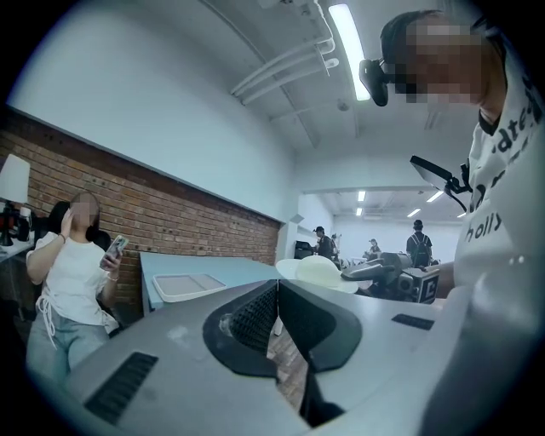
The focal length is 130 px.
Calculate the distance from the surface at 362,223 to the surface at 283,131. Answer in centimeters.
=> That's roughly 479.4 centimeters.
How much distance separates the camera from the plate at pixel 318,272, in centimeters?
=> That's 22.8 centimeters.
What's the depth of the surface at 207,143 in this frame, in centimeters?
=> Depth: 112.3 centimeters.
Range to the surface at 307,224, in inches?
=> About 135.8 inches.
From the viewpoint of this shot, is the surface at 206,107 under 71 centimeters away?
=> No
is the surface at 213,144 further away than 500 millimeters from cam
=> Yes
